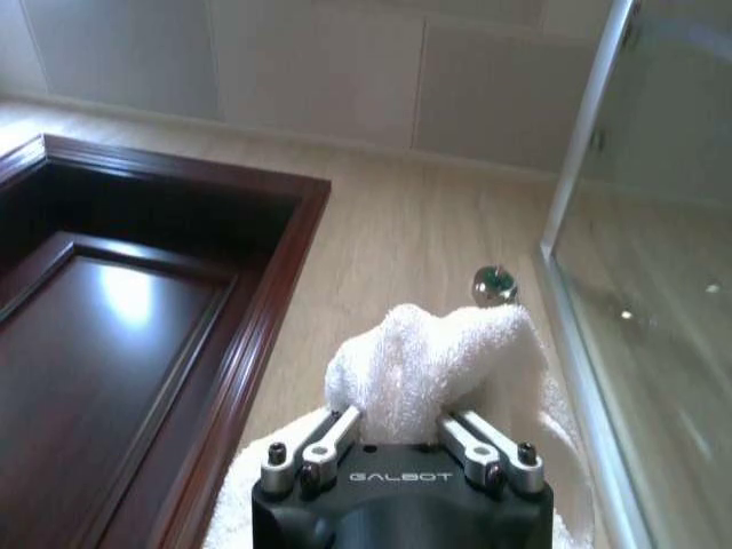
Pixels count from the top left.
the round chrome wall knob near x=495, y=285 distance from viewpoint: 0.783 meters.
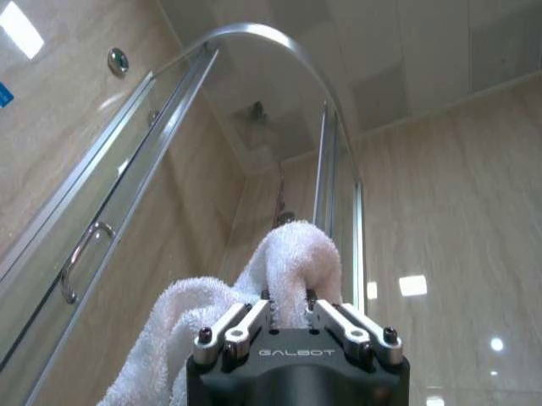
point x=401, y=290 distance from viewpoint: 1.183 meters.
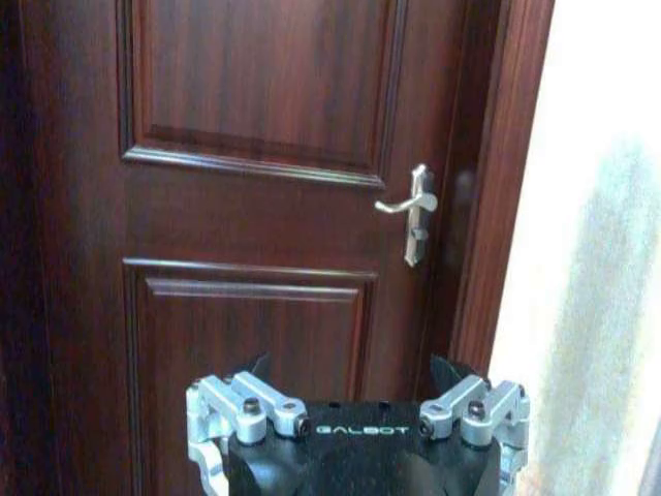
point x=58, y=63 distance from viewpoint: 0.498 meters.
